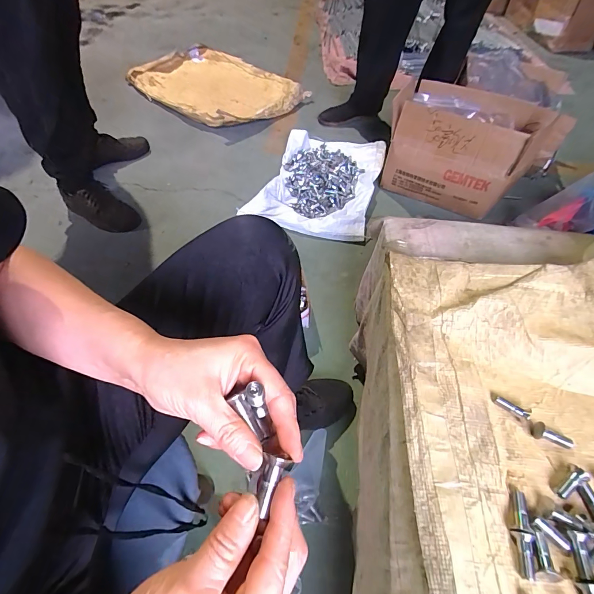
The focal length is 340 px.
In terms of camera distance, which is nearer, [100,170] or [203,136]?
[100,170]

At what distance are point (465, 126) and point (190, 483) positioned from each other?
1045 millimetres

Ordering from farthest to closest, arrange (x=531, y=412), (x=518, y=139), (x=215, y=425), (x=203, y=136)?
(x=203, y=136)
(x=518, y=139)
(x=531, y=412)
(x=215, y=425)

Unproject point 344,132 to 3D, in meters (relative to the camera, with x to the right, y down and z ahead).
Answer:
(0.201, -0.699, 1.439)

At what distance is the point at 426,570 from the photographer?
292 mm

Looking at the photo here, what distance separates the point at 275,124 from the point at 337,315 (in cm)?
100.1

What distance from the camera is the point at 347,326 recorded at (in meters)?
0.824

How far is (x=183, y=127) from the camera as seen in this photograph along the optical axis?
1.445 metres

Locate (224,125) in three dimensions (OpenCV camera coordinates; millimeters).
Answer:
(-288, -684, 1356)

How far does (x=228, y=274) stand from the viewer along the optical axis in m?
0.378

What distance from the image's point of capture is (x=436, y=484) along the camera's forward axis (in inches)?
13.01

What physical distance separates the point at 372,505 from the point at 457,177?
91.7 cm

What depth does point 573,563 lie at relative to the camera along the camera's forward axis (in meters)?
0.309

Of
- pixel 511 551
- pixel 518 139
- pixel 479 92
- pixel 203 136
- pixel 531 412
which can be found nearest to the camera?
pixel 511 551

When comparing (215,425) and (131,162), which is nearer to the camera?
(215,425)

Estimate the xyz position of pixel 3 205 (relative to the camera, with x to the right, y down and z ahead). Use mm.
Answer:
(-197, -61, 228)

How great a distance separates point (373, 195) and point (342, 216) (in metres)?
0.169

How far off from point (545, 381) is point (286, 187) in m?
0.933

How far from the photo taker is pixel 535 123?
1047 mm

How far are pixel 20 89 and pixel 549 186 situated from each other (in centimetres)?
162.0

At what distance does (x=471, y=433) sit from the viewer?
1.187 ft

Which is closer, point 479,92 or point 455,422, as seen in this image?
point 455,422

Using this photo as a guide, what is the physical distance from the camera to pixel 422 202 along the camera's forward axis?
1.119m
